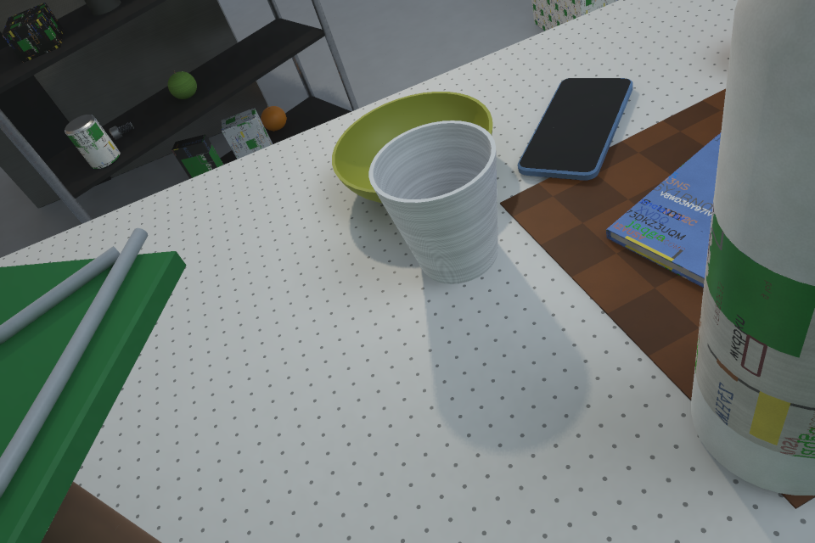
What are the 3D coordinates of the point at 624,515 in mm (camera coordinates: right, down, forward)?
(114, 128, 324)

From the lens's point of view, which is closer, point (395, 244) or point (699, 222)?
point (699, 222)

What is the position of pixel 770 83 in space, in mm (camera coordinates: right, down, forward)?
(104, -54, 178)

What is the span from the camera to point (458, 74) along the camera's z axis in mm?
681

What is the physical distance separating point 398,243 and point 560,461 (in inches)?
9.09

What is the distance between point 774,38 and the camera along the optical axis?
0.565 feet

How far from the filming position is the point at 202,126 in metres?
2.007

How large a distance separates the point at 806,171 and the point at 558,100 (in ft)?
1.372

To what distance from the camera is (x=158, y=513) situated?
0.399 m

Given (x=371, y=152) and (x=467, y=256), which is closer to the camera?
(x=467, y=256)

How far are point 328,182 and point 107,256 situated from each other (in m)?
0.433

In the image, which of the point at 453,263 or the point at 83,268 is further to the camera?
the point at 453,263

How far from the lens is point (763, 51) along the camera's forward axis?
176mm

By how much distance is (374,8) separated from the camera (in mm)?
2412

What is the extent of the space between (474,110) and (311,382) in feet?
0.948

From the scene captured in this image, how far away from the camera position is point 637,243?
43.3 cm

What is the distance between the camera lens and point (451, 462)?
370 millimetres

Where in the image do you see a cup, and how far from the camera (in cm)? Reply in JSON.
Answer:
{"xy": [449, 220], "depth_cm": 40.9}
